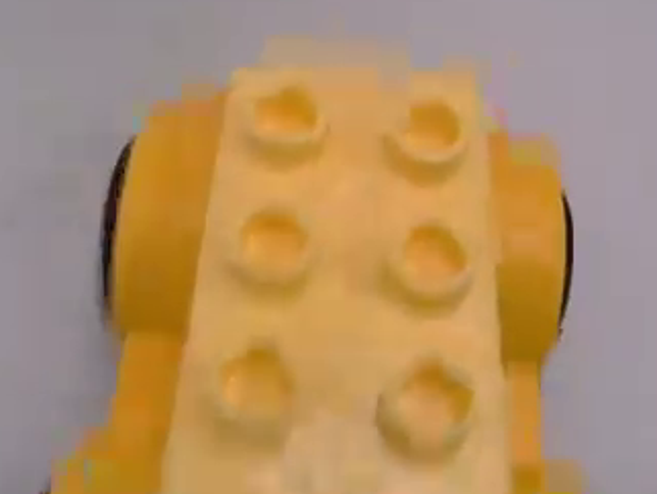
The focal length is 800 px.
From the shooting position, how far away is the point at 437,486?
0.075m

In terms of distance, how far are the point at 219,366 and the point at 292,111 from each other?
0.114 ft

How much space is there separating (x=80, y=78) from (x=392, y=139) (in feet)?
0.262

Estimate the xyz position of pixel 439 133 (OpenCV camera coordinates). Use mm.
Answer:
(14, -14, 98)

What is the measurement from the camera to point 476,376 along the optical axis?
0.266 ft

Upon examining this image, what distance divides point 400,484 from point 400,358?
13 mm

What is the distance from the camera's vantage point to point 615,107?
0.157m

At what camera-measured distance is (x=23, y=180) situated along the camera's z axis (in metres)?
0.136

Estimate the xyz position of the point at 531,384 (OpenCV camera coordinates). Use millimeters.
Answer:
(25, 17, 101)

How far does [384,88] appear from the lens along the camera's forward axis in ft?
0.326

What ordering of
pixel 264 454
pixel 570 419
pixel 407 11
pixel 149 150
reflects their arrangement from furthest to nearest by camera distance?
pixel 407 11, pixel 570 419, pixel 149 150, pixel 264 454

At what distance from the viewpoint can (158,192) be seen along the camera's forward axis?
0.097 m

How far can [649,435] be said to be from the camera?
123mm

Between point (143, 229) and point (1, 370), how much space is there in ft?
0.130

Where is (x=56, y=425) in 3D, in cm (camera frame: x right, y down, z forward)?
(-3.9, 2.5, 11.5)

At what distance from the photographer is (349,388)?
79mm

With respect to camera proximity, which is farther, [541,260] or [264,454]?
[541,260]

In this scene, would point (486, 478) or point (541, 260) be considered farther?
point (541, 260)

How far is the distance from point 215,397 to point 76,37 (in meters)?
0.102

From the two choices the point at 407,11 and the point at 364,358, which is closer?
the point at 364,358

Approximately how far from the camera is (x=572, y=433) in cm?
12.2

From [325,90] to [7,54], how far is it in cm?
8.2

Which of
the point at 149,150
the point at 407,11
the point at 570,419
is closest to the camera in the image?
the point at 149,150
